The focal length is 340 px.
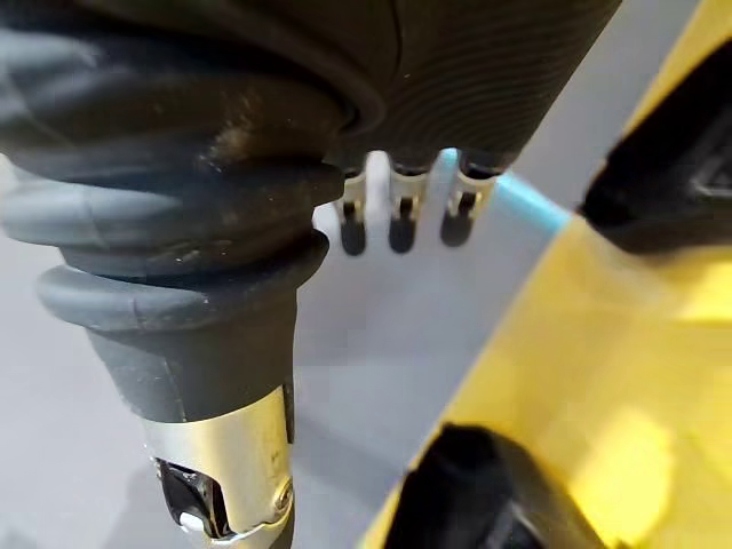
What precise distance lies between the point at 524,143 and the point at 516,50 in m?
0.035

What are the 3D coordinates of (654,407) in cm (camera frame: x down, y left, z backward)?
(7.3, -18.1, -20.9)

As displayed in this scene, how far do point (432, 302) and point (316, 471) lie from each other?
37.5 centimetres

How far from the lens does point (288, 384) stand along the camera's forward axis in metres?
0.094

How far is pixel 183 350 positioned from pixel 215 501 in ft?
0.152

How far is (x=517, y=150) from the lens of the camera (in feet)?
0.311

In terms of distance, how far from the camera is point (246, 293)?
63 millimetres

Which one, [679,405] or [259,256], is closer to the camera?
[259,256]

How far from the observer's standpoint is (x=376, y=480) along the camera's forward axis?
638 millimetres

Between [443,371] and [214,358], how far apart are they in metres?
0.622

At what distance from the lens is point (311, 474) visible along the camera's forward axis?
630mm

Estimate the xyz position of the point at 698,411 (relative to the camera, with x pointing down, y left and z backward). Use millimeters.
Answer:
(68, -188, -188)

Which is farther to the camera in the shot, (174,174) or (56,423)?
(56,423)

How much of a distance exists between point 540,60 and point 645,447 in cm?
23.7

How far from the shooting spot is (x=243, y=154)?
0.181ft

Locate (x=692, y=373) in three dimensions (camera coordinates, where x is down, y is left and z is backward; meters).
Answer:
(0.050, -0.195, -0.200)

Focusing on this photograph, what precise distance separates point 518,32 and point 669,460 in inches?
9.36

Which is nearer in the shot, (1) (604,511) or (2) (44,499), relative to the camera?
(1) (604,511)

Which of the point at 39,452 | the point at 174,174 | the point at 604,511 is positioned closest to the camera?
the point at 174,174

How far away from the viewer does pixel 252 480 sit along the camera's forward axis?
0.088 m

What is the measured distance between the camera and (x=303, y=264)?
71mm

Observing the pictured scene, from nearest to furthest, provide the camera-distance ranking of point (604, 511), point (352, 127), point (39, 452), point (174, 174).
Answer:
point (174, 174) < point (352, 127) < point (604, 511) < point (39, 452)

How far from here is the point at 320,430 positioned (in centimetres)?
63.1
